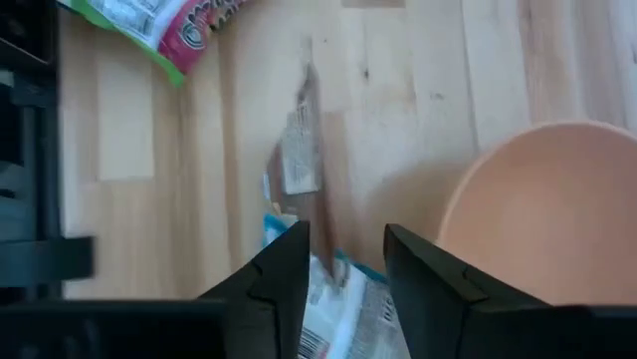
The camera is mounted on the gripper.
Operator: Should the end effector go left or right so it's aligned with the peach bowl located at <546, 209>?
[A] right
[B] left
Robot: [A] right
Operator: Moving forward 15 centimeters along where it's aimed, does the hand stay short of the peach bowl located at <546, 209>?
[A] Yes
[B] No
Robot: [B] No
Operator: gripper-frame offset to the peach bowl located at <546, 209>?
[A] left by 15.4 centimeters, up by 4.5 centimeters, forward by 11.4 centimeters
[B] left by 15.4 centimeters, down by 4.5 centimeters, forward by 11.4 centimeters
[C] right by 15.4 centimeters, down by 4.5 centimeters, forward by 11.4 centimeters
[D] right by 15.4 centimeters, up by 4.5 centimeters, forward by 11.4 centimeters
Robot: [C] right by 15.4 centimeters, down by 4.5 centimeters, forward by 11.4 centimeters
